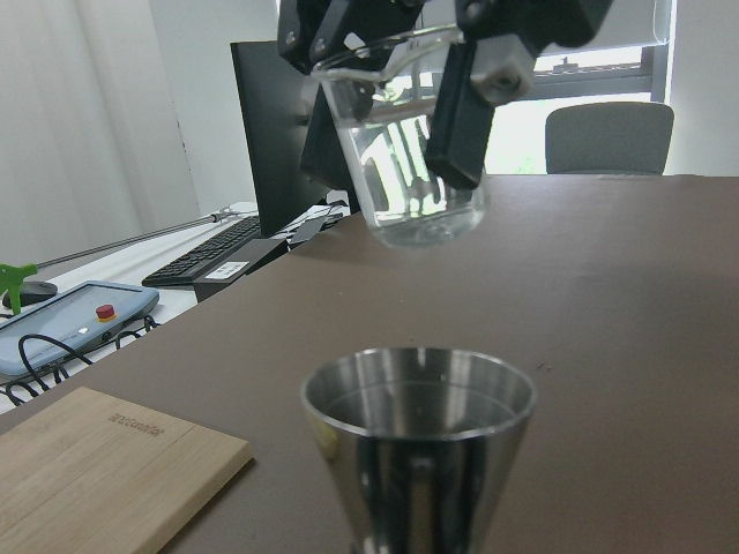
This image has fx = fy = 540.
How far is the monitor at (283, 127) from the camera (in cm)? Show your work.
Real size ≈ 31.4 cm
Endpoints: (269, 41), (299, 215)
Apparent size = √((299 − 269)² + (215 − 41)²) = 177 px
Distance from the camera = focal length × real size / apparent size = 540 × 31.4 / 177 = 95.8 cm
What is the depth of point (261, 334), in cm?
67.5
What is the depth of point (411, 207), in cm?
16.5
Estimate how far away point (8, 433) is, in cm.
50.8
